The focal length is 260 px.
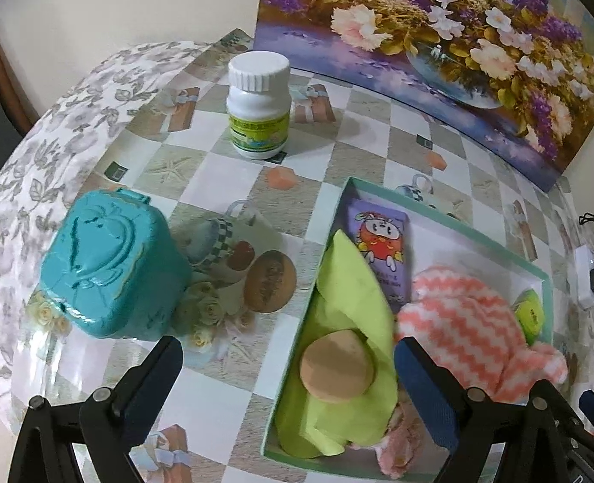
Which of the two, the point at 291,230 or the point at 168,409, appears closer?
the point at 168,409

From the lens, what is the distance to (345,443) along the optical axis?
131mm

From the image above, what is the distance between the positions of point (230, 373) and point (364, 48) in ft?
1.419

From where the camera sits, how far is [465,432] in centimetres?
4.6

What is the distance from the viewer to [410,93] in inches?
13.17

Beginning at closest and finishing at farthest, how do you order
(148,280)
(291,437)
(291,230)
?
(148,280)
(291,437)
(291,230)

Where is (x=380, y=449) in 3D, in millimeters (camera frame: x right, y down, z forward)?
(58, 137, 130)

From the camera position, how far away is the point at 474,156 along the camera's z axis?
12.63 inches

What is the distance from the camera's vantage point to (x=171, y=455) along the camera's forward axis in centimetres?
13.8

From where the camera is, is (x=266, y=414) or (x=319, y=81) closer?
(x=266, y=414)

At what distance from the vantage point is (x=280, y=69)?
17.8 centimetres

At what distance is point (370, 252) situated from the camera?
0.203 meters

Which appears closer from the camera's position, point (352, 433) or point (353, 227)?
point (352, 433)

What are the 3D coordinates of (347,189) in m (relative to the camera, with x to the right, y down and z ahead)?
(0.044, -0.046, 0.226)

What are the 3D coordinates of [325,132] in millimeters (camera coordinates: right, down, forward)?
(35, -129, 293)

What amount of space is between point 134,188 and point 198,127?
0.344ft

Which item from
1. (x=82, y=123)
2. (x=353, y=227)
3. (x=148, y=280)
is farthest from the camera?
(x=82, y=123)

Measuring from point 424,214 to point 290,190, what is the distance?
0.433 ft

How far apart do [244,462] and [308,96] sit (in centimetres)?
40.9

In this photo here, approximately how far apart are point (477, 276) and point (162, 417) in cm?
32.5

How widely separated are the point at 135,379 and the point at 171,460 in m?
0.151

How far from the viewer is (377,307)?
167 mm

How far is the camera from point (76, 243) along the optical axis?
0.114 meters
